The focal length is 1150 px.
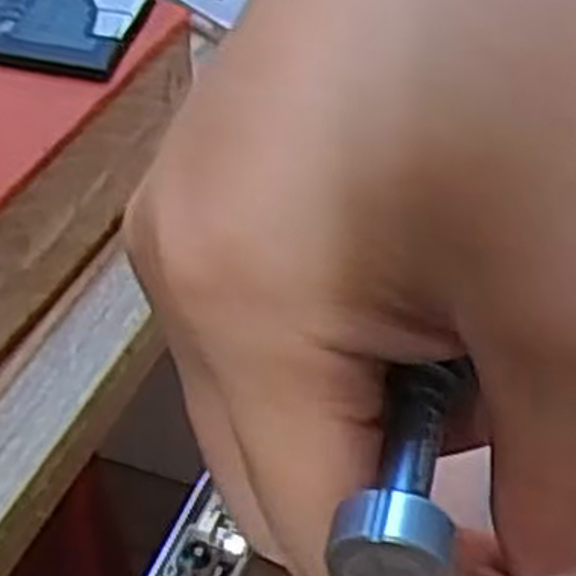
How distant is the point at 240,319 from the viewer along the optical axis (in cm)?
15.6

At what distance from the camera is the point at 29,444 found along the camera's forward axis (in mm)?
254

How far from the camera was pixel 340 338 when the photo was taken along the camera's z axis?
0.509ft

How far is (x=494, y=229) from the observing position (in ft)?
0.49

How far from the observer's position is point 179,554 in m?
0.22

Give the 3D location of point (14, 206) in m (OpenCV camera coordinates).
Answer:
(-0.059, -0.017, 0.261)

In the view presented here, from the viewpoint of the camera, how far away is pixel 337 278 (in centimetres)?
15.2

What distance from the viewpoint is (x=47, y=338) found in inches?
10.94

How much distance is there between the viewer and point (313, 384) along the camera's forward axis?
0.16m

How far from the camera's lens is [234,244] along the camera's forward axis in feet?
0.50
